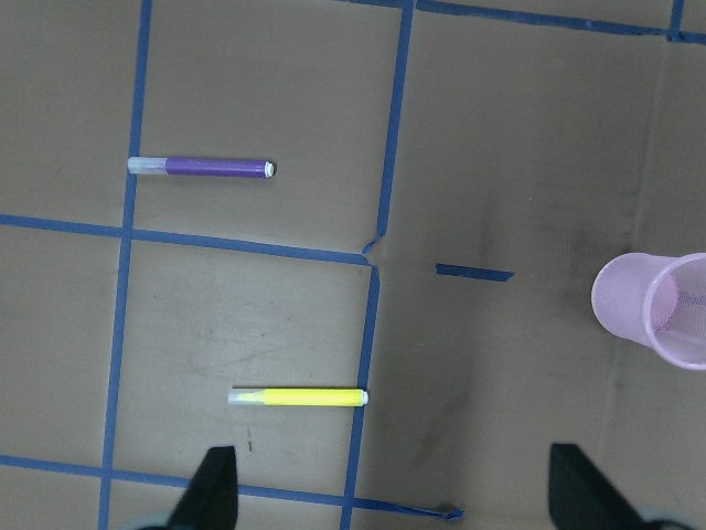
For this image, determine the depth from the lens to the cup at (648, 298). 15.2 inches
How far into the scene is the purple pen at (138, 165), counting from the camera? 18.6 inches
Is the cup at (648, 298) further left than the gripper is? No
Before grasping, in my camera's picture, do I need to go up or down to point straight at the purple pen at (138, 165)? Up
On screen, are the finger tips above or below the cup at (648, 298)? Below
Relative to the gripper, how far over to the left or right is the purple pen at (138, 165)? Left: 8.4 inches
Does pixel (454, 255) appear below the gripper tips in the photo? No
